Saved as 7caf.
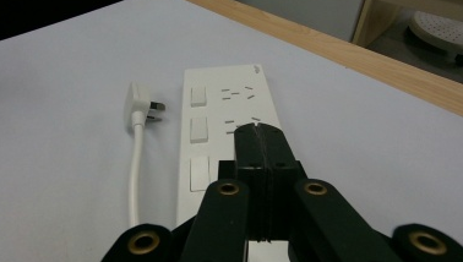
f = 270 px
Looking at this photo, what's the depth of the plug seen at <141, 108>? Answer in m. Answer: 0.241 metres
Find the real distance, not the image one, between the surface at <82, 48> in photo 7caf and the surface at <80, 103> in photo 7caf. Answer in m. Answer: 0.128 metres
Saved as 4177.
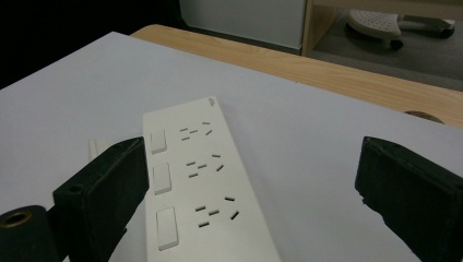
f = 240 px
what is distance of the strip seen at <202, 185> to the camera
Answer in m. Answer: 0.192 metres
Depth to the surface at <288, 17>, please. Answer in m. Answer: 1.297 metres
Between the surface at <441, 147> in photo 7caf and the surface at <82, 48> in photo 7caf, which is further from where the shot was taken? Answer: The surface at <82, 48> in photo 7caf
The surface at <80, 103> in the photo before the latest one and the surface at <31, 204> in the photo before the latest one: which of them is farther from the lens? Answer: The surface at <80, 103> in the photo before the latest one
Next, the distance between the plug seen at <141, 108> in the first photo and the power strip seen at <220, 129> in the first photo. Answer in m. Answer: 0.076 metres
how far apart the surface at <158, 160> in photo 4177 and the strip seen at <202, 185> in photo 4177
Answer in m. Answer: 0.051 metres
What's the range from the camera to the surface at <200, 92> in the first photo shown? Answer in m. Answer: 0.258 metres
